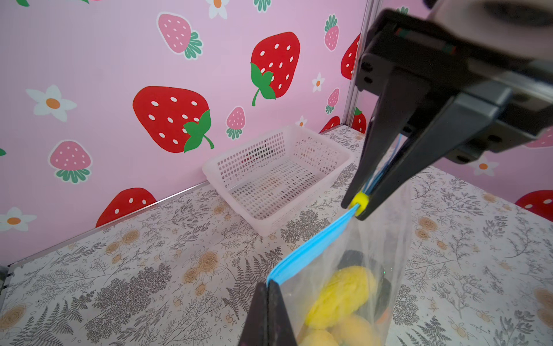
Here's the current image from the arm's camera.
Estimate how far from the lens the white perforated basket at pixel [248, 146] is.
About 0.598m.
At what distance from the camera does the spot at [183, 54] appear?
About 0.460m.
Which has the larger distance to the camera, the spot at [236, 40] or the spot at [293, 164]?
The spot at [293, 164].
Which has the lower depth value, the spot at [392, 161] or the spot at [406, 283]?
The spot at [392, 161].
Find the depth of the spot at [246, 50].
About 0.533m.
